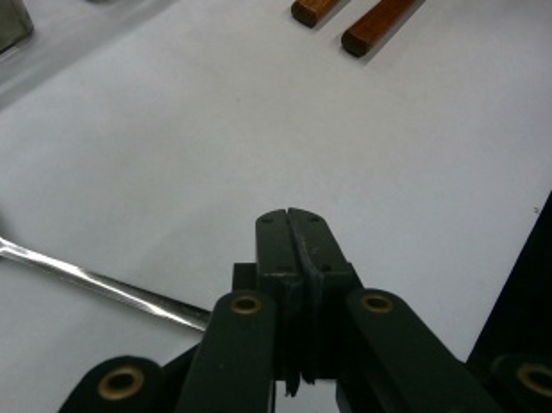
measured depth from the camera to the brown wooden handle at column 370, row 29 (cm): 20.5
